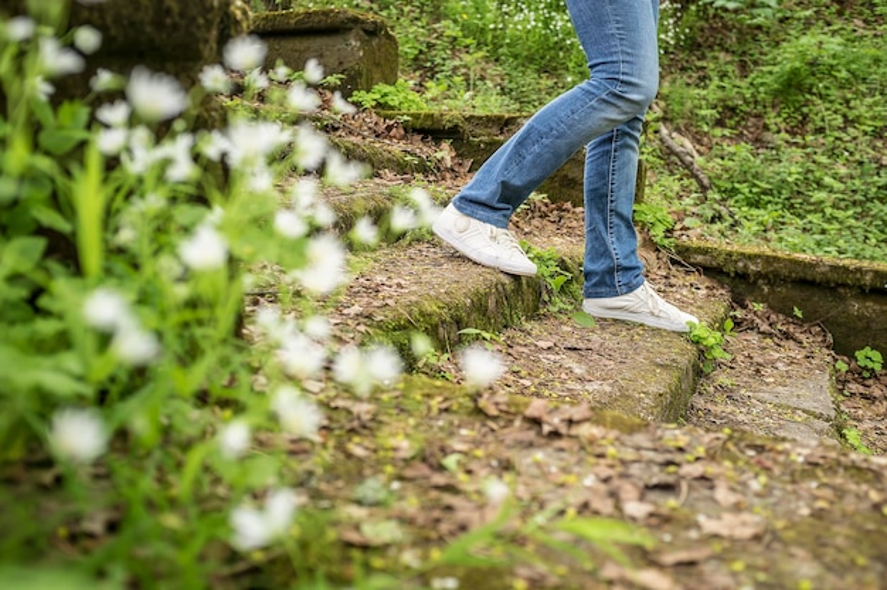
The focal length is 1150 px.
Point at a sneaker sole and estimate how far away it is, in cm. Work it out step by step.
Pixel: (636, 319)
Endpoints: (583, 309), (689, 329)
Span in the image = sqrt((689 - 583)^2 + (329 - 309)^2) = 108 px
Physical span ≈ 23.8 cm
Depth = focal length * physical span / span in the image = 1150 * 23.8 / 108 = 253.4 cm
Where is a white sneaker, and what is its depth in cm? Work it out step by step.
Pixel: (641, 309)
Endpoints: (584, 301), (697, 319)
Span in the image = sqrt((697 - 584)^2 + (319 - 301)^2) = 114 px
Physical span ≈ 25.2 cm
Depth = focal length * physical span / span in the image = 1150 * 25.2 / 114 = 254.2 cm
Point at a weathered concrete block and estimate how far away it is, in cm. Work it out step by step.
Pixel: (332, 44)
Endpoints: (252, 23), (397, 61)
Span in the image = sqrt((397 - 252)^2 + (61 - 23)^2) = 150 px
Physical span ≈ 48.7 cm
Depth = focal length * physical span / span in the image = 1150 * 48.7 / 150 = 373.4 cm
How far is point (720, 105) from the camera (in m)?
4.866
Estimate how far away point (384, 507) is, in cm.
146.8
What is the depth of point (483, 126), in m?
3.367
